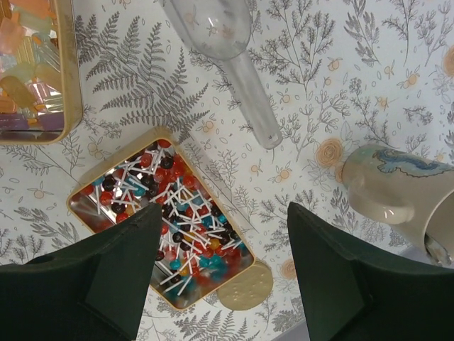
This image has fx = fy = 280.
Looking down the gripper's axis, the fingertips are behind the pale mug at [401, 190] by 0.085 metres.
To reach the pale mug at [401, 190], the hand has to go right.
